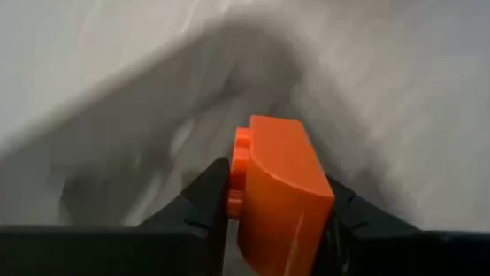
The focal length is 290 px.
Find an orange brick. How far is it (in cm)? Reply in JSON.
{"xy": [283, 193], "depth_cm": 6.7}
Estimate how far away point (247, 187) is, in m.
0.077
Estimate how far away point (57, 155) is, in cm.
21.9
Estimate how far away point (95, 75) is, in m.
0.226
